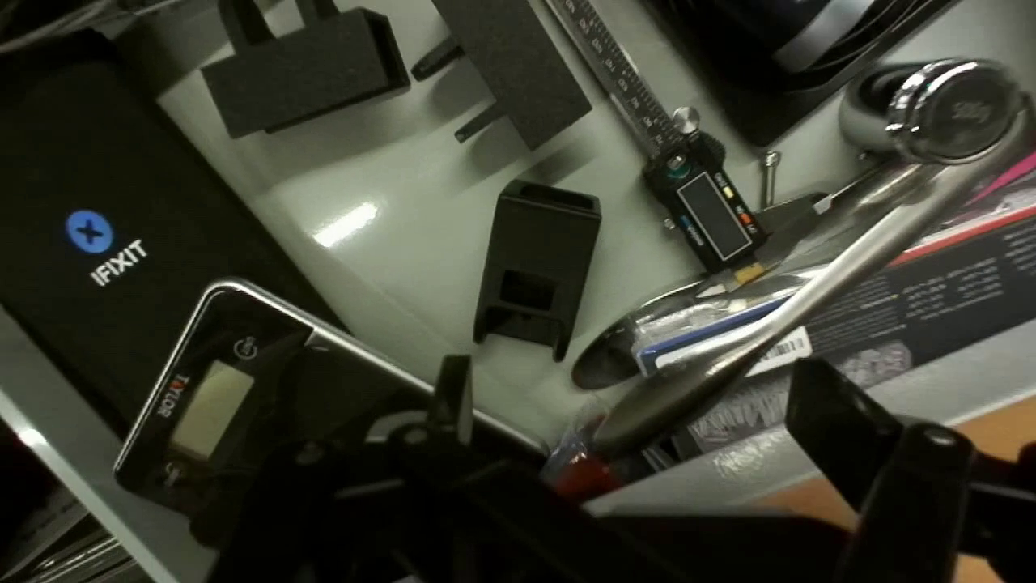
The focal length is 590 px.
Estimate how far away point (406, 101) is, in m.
0.284
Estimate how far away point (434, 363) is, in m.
0.329
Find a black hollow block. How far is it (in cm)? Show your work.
Position in the image: (548, 217)
Endpoints: (486, 258), (584, 281)
Span in the image = sqrt((584 - 486)**2 + (281 - 258)**2) = 101 px
True span ~ 4.3 cm
Distance = focal length * true span / span in the image = 590 * 4.3 / 101 = 25.1 cm
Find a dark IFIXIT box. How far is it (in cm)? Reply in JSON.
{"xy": [951, 294], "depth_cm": 25.7}
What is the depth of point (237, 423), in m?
0.307
